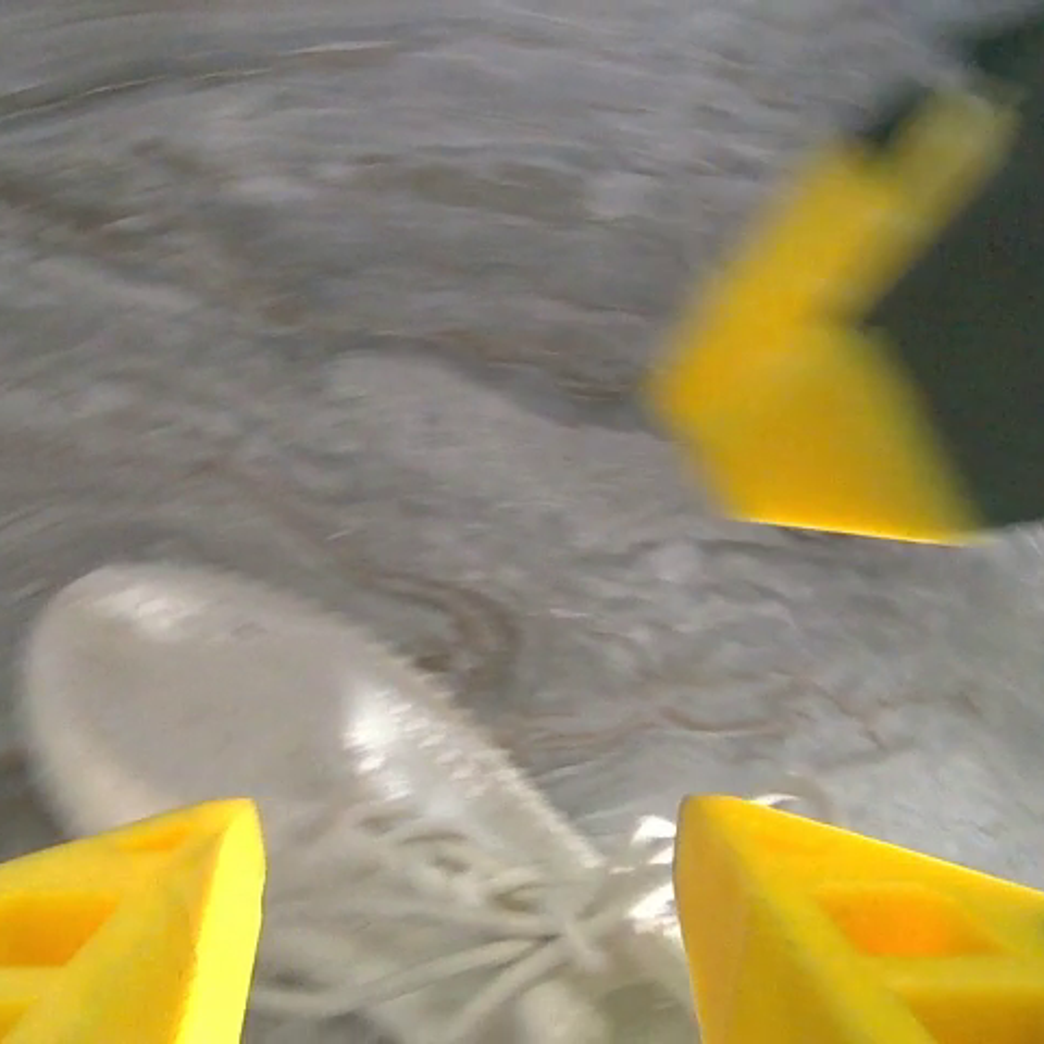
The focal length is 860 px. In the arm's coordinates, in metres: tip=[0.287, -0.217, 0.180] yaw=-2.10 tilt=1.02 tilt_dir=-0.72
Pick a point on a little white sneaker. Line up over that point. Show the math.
Little white sneaker: at (442, 912)
Going straight down, the gripper lands at: (311, 945)
Offset right in the picture ≈ 0.026 m
Offset up in the picture ≈ 0.006 m
Picture right, in the arm's axes = (cos(yaw), sin(yaw)) = (cos(-2.10), sin(-2.10)) = (-0.505, -0.863)
Picture up, in the arm's axes = (-sin(yaw), cos(yaw)) = (0.863, -0.505)
Move = offset right * picture right + offset up * picture up = 0.026 * (-0.505, -0.863) + 0.006 * (0.863, -0.505) = (-0.008, -0.025) m
New position = tip + move = (0.287, -0.217) + (-0.008, -0.025) = (0.279, -0.242) m
Length of the move = sqrt((-0.008)^2 + (-0.025)^2) = 0.026 m
Lined up before moving (within 0.02 m)? 0.026 >= 0.02, so no
